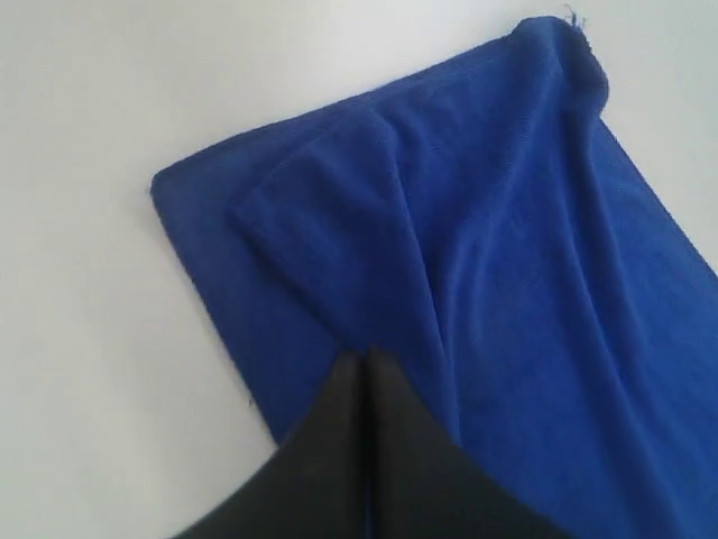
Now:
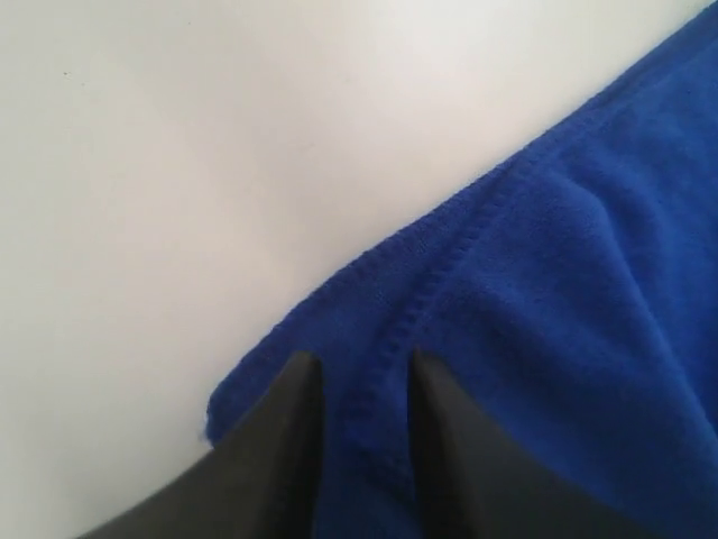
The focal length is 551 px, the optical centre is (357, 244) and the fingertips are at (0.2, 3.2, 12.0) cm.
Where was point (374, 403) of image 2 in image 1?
[246, 199]
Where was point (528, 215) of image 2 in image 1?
[351, 127]
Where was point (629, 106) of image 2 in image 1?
[426, 84]
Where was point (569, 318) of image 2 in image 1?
[358, 179]
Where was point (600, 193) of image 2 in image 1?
[395, 126]
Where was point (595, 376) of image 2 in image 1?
[365, 205]
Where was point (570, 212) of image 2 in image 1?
[374, 130]
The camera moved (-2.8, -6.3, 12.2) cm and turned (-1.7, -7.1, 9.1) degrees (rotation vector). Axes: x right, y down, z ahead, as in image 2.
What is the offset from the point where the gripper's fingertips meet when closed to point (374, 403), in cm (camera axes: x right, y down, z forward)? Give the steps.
Same point in image 1: (246, 199)
Lens distortion: small
Corrected for the turn = (246, 199) rotated by (1.7, 7.1, -9.1) degrees = (308, 196)
Shift in y = 196 - 403 = -207 px
Pixels from centre = 196 - 244 = -48 px
Depth = (focal length · move down - pixels from centre · move ahead) / shift = (551 · (-6.3) - (-48) · 12.2) / (-207) = (-3471.3 - (-585.6)) / (-207) = -2885.7 / (-207) = 13.9 cm
Right of the camera = (x - centre x) · depth / focal length = (374 - 357) · 13.9 / 551 = 0.4 cm
Down from the camera = (y - centre y) · depth / focal length = (403 - 244) · 13.9 / 551 = 4.0 cm
Offset = (right, down, depth) - fingertips = (0.4, 4.0, 13.9) - (0.2, 3.2, 12.0) = (0.2, 0.8, 1.9) cm
Is that point where the fingertips would close? no
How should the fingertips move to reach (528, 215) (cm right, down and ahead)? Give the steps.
Same point in image 1: (351, 127)
Lens distortion: small
Corrected for the turn = (351, 127) rotated by (1.7, 7.1, -9.1) degrees = (399, 106)
Shift in x = 399 - 528 = -129 px
Pixels from centre = 399 - 357 = 42 px
Depth = (focal length · move right - pixels from centre · move ahead) / shift = (551 · (-2.8) - 42 · 12.2) / (-129) = (-1542.8 - 512.4) / (-129) = -2055.2 / (-129) = 15.9 cm
Right of the camera = (x - centre x) · depth / focal length = (528 - 357) · 15.9 / 551 = 4.9 cm
Down from the camera = (y - centre y) · depth / focal length = (215 - 244) · 15.9 / 551 = -0.8 cm
Offset = (right, down, depth) - fingertips = (4.9, -0.8, 15.9) - (0.2, 3.2, 12.0) = (4.7, -4.0, 3.9) cm
Is that point where the fingertips would close? no
